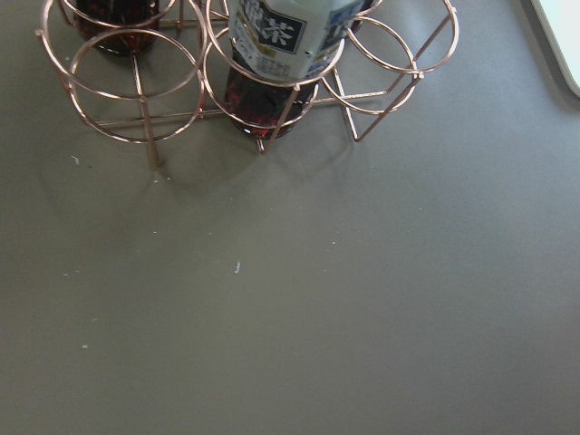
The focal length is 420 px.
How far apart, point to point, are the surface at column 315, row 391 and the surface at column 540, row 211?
That's roughly 28.5cm.
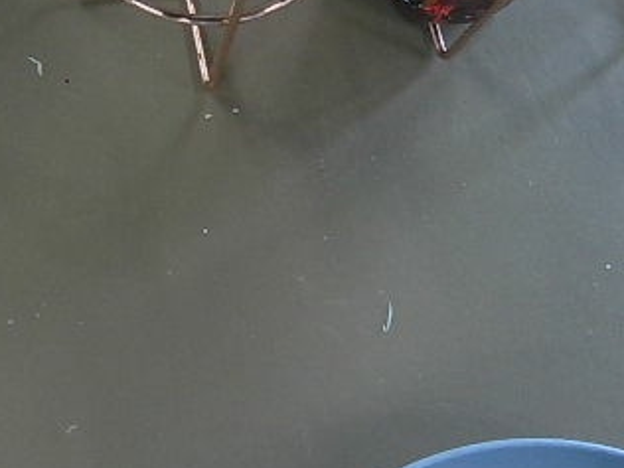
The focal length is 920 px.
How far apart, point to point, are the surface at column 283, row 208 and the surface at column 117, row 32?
That's roughly 8.5cm.
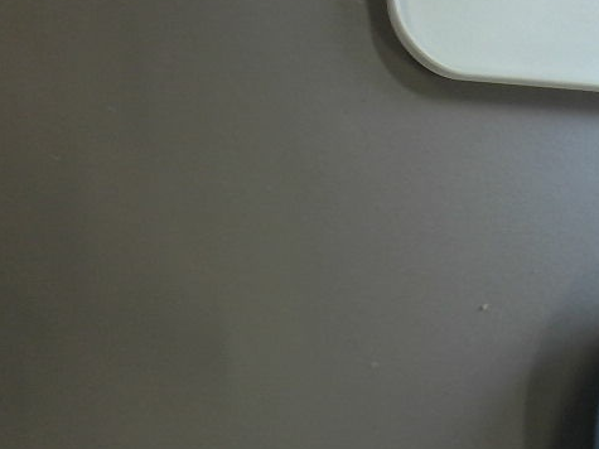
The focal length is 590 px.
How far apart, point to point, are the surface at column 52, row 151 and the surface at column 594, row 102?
That's roughly 28.0cm.
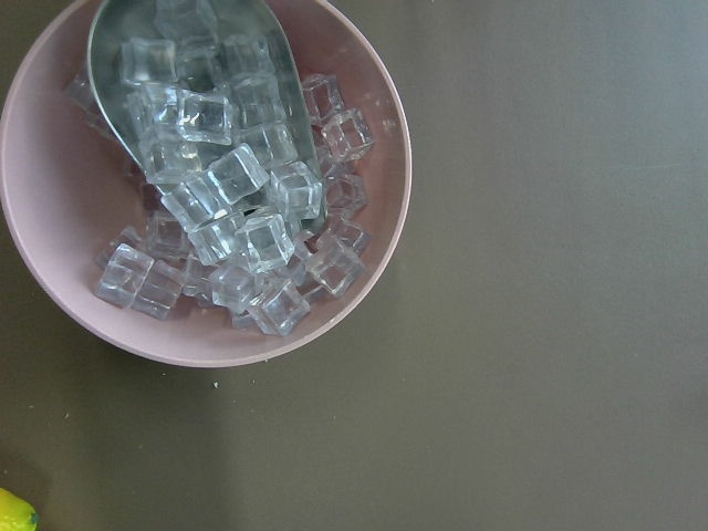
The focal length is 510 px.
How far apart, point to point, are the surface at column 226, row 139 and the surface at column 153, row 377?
That's roughly 17.8cm.
